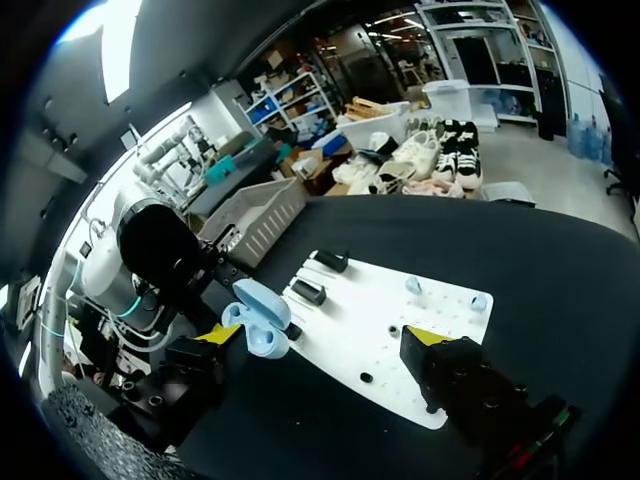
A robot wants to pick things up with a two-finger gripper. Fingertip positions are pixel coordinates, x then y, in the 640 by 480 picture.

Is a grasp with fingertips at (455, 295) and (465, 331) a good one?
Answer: No

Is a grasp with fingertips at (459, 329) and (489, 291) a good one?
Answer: Yes

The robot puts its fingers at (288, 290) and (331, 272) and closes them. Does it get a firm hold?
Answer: No

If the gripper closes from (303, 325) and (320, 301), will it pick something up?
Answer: No

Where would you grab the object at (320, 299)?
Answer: [[304, 308], [319, 283]]

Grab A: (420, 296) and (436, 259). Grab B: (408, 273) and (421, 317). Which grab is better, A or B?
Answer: B

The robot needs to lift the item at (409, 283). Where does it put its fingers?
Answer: [[400, 295], [429, 291]]

